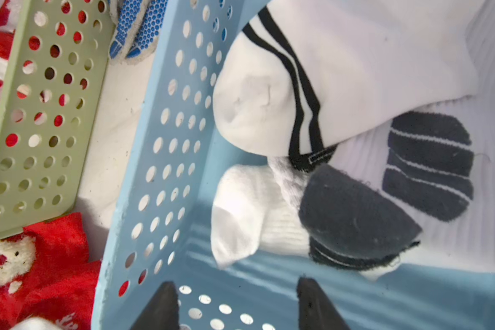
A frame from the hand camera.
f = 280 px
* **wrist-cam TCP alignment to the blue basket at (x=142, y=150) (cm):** left: 5, up: 2
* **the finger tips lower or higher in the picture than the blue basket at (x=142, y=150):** lower
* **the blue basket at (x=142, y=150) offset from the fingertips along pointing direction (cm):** 6
